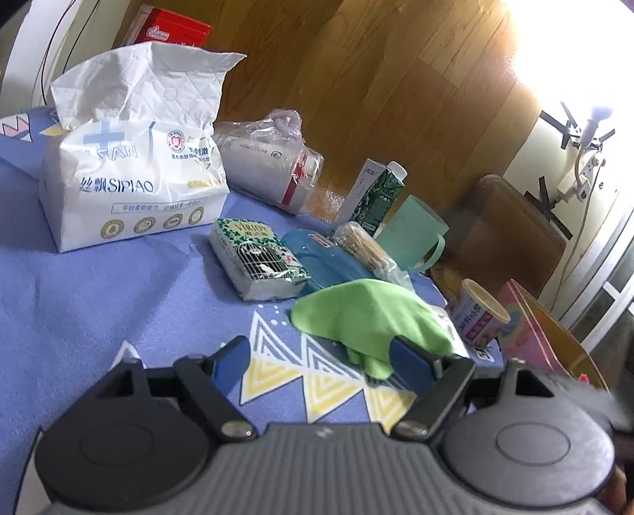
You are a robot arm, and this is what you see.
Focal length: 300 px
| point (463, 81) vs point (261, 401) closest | point (261, 401) |
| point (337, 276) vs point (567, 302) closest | point (337, 276) |
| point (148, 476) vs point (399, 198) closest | point (148, 476) |
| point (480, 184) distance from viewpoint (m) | 0.465 |
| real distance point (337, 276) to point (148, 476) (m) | 0.206 |
